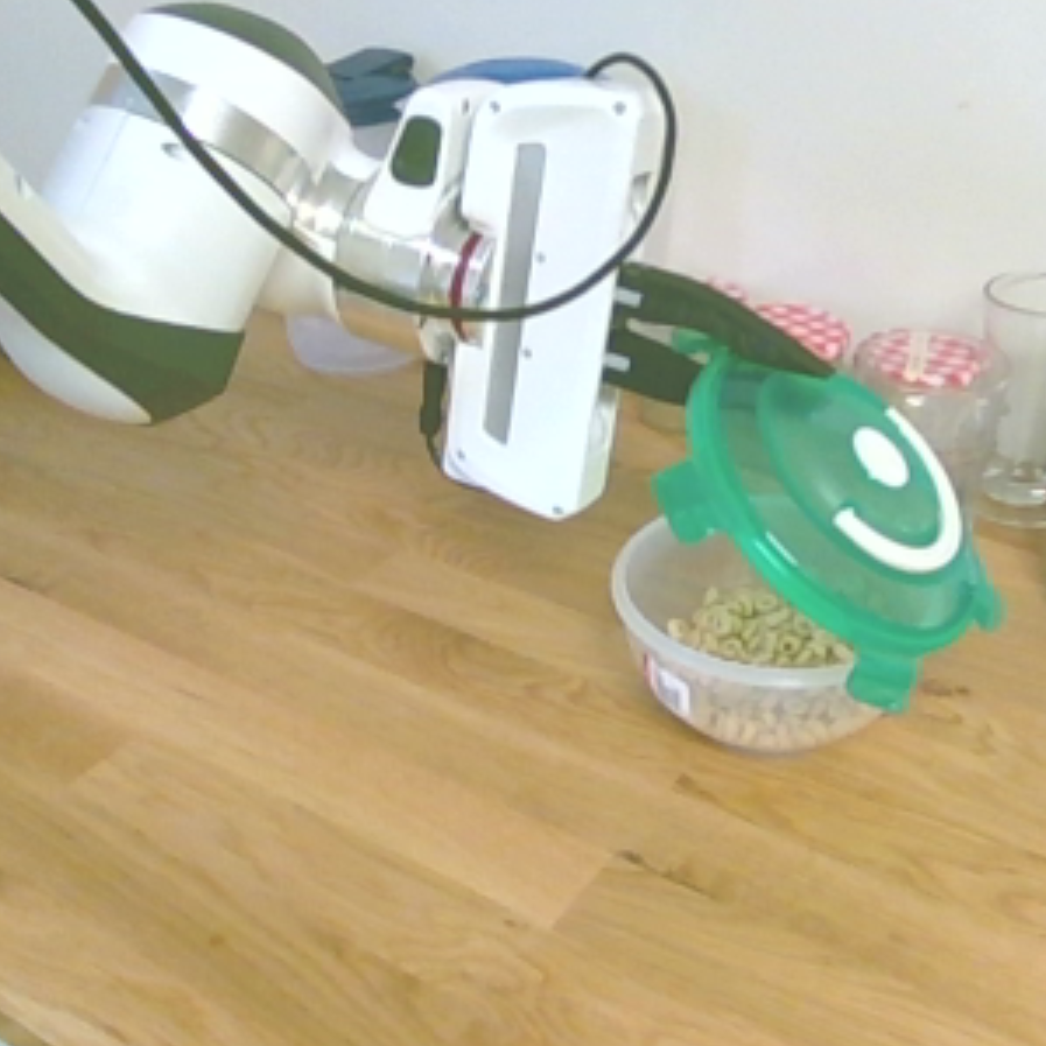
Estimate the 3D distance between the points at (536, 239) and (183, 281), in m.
0.15
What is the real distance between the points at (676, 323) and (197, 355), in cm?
20.0
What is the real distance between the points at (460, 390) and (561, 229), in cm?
9.7
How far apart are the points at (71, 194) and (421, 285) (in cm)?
14.6
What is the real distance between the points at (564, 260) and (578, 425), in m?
0.08
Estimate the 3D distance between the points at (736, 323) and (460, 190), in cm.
13.4
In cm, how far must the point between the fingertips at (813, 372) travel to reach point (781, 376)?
1.4
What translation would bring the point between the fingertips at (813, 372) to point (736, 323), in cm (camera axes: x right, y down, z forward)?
-3.3, -2.0, -0.5
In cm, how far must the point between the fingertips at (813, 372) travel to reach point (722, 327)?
4.4
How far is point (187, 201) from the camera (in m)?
0.54
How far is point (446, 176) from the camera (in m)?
0.59
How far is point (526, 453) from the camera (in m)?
0.64
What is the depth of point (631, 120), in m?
0.57
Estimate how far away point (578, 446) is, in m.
0.63
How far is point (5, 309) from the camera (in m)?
0.50
